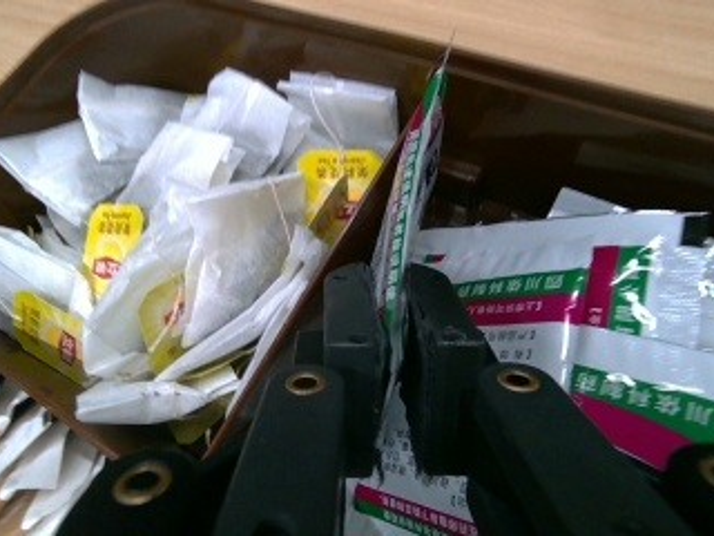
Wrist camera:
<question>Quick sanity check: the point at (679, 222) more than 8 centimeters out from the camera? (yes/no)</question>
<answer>yes</answer>
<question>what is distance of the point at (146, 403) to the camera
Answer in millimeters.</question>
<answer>116 millimeters</answer>
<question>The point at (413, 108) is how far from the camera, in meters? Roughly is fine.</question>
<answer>0.15 meters</answer>
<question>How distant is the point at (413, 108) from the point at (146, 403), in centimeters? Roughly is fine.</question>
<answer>11 centimeters</answer>
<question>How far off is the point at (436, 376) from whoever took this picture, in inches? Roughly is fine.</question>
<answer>3 inches</answer>
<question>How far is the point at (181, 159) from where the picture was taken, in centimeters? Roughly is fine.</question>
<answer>14 centimeters</answer>
